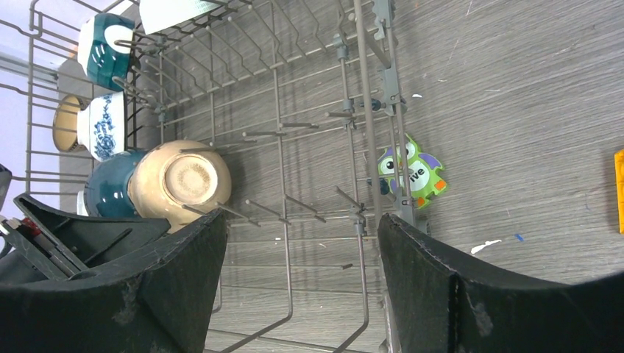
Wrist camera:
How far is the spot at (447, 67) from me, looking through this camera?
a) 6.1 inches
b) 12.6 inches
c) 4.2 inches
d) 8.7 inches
b)
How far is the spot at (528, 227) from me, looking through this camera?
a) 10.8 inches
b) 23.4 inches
a)
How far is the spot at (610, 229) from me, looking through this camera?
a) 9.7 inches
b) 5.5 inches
a)
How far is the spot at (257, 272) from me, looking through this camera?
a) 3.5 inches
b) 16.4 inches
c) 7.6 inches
b)
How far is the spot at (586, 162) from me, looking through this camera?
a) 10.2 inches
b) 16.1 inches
a)
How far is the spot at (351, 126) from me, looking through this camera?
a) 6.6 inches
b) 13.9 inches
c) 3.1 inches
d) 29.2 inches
b)
